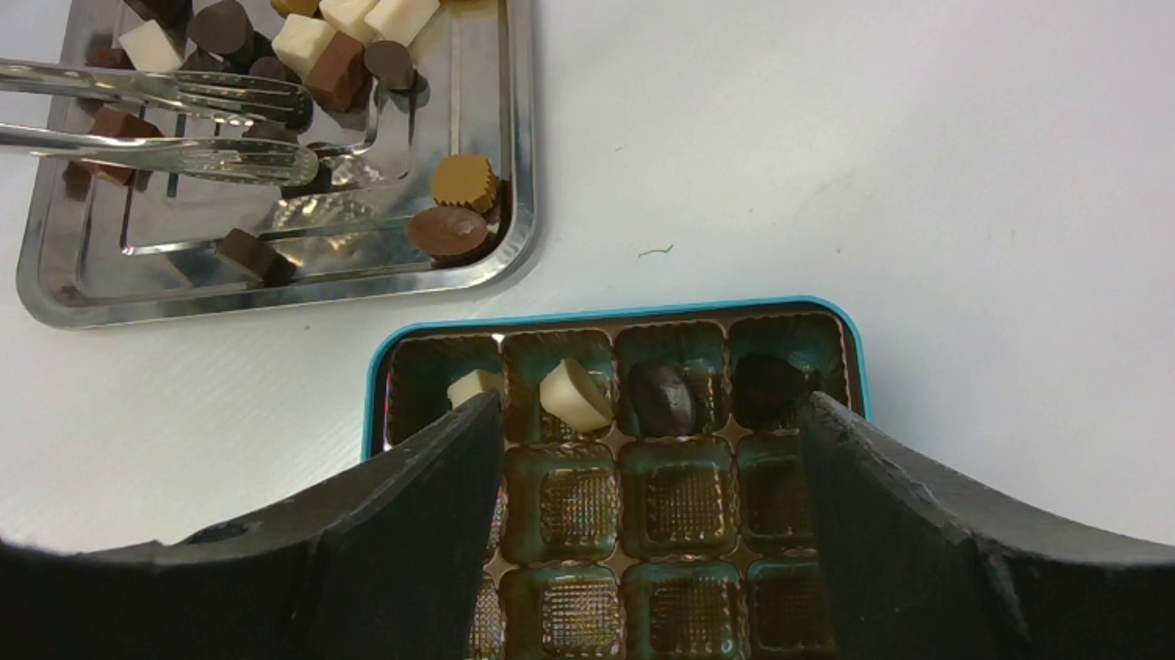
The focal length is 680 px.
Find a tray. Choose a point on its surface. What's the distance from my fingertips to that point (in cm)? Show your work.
Where the fingertips would meet: at (648, 405), depth ≈ 15.0 cm
Tray: at (118, 263), depth ≈ 33.9 cm
Ahead = object depth - fingertip depth = 33.9 - 15.0 = 18.9 cm
Right of the fingertips ≈ -27.0 cm
Down from the fingertips ≈ -5.0 cm
Distance = √(ahead² + right² + down²) = √(18.9² + (-27.0)² + (-5.0)²) = 33.3 cm
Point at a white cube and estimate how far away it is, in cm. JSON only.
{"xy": [402, 13], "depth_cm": 34.9}
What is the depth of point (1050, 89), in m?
0.327
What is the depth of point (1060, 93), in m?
0.326
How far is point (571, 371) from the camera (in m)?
0.274
